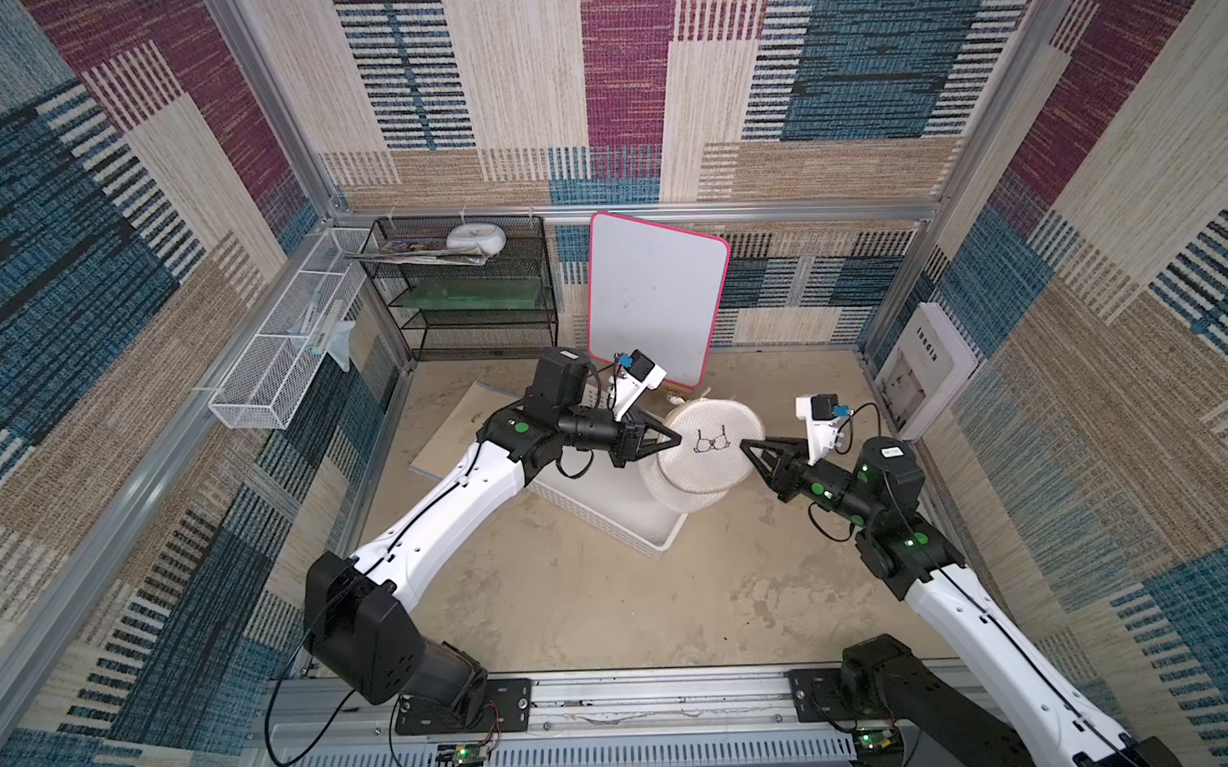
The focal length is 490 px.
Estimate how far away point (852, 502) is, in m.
0.610
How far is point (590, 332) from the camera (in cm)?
111.8
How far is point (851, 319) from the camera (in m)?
1.212
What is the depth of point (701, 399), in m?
0.687
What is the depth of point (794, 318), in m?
1.207
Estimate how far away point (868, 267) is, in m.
1.092
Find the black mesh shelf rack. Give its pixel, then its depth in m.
(460, 292), 0.998 m
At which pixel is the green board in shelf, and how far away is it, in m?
(424, 294), 1.005 m
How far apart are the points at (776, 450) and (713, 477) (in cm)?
10.6
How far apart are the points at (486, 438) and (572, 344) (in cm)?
72.7
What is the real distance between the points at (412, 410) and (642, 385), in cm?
71.8
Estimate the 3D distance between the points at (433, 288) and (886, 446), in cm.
86.3
